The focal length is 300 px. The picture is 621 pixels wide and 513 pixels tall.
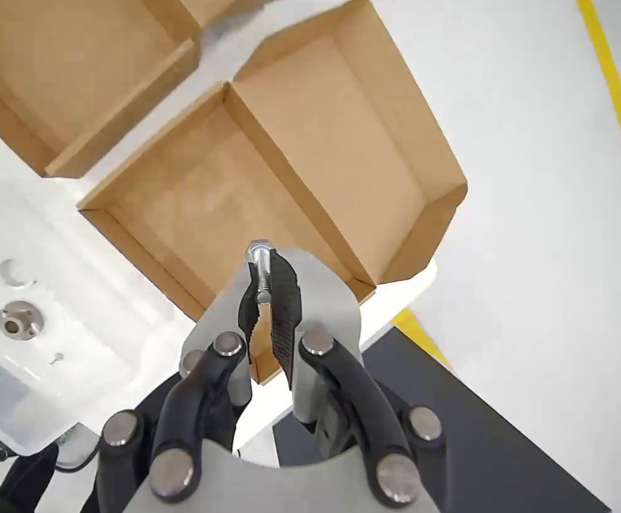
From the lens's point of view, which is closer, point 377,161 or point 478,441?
point 377,161

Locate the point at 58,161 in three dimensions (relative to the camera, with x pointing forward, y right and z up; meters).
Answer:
(0.283, -0.259, 0.097)

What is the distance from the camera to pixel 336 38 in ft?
1.395

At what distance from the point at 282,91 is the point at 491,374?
1854 mm

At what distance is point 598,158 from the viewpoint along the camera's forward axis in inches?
57.60

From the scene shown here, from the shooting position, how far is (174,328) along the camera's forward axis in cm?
42.1

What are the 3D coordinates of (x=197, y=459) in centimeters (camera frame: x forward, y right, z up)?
(5.5, -2.3, -4.0)

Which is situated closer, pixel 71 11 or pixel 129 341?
pixel 71 11

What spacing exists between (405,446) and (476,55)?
151.6cm

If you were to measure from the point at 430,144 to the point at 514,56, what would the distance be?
117.9 centimetres

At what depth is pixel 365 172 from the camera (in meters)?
0.433

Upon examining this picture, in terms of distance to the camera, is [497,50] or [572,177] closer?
[497,50]

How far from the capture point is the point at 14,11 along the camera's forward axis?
0.955ft

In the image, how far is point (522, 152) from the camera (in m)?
1.352

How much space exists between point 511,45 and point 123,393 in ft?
5.638

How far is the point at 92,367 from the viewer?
40.1 cm

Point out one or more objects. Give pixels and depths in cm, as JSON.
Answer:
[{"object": "silver bolt", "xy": [263, 272], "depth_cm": 12.8}]

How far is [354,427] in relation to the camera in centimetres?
6.8
